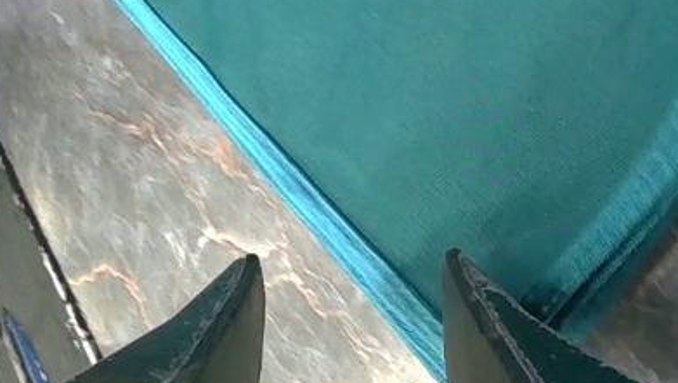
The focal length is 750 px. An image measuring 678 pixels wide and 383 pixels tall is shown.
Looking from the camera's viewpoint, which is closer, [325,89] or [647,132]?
[647,132]

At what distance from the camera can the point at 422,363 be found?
0.17 meters

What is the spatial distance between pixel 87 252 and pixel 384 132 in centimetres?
18.3

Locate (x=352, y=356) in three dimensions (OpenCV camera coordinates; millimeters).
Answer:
(4, 42, 193)

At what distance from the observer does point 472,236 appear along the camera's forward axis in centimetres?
15.7

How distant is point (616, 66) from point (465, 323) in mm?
53

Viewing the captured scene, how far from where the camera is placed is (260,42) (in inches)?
7.95

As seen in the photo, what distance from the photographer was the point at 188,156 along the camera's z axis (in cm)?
24.0

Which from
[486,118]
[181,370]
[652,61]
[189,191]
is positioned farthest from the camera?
[189,191]

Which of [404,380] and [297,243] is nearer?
[404,380]

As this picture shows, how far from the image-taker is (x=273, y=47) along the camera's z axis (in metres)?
0.20

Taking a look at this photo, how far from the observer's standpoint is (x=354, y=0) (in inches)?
6.81

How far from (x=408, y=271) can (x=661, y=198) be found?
0.211 feet

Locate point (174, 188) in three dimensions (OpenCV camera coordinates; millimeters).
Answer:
(-54, -1, 250)

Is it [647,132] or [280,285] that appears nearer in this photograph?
[647,132]

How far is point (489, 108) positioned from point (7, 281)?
315 mm

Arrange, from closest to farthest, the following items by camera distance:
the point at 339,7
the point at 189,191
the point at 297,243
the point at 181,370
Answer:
the point at 181,370
the point at 339,7
the point at 297,243
the point at 189,191

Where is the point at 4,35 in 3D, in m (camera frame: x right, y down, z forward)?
(-0.153, -0.072, 0.347)

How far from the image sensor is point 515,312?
4.38 inches

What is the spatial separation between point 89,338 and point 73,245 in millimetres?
40

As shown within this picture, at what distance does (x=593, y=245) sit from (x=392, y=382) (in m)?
0.07

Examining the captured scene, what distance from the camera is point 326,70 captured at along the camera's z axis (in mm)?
183

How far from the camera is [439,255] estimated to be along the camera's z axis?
0.541 feet
